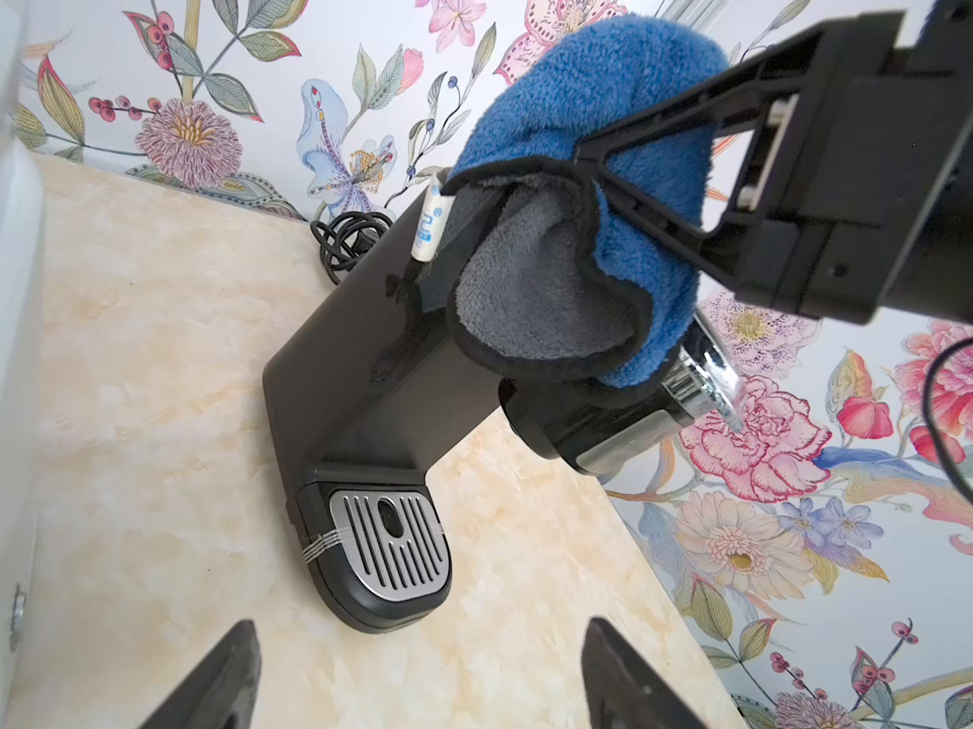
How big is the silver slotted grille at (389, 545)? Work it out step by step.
Physical span ≈ 6.5 cm
Opposite edges: (389, 491), (389, 600)
Span in the image = 600 - 491 = 109 px
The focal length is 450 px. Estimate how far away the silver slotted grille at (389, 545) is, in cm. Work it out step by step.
Depth = focal length × physical span / span in the image = 450 × 6.5 / 109 = 26.8 cm
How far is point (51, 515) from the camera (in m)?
0.231
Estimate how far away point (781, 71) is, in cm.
11.7
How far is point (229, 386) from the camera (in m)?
0.337
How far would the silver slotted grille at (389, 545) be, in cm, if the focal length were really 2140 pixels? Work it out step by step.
Depth = focal length × physical span / span in the image = 2140 × 6.5 / 109 = 127.6 cm
